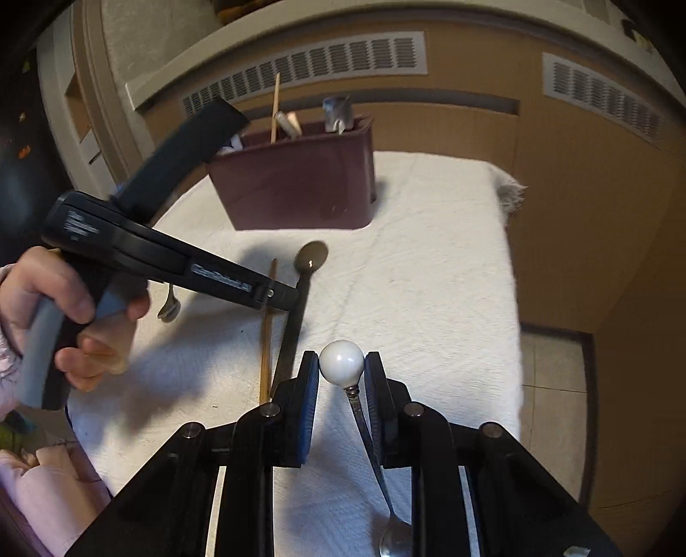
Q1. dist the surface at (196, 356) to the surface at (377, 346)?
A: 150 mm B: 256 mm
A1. A

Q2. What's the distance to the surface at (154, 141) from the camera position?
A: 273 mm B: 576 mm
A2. B

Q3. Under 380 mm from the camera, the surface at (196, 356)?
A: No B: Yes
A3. B

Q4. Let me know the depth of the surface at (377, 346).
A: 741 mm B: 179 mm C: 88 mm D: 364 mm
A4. B

